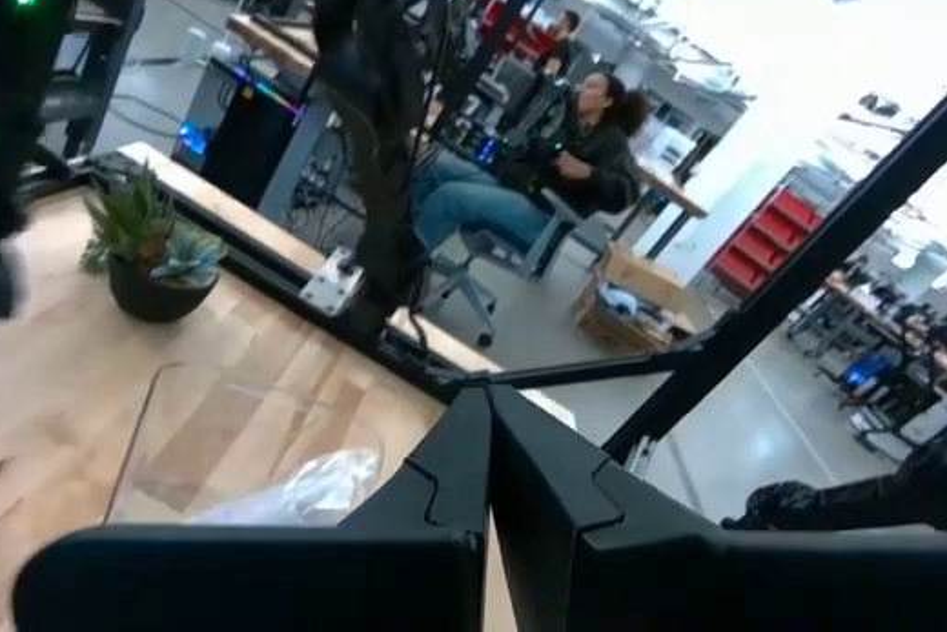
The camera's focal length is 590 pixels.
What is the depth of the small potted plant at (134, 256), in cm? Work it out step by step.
Real size ≈ 9.1 cm
Endpoints: (109, 281), (176, 216)
Apparent size = sqrt((176 - 109)^2 + (281 - 216)^2) = 93 px
Depth = focal length * real size / apparent size = 590 * 9.1 / 93 = 57.7 cm
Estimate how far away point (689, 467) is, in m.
3.14
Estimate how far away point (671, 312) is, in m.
4.29
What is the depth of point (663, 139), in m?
4.72
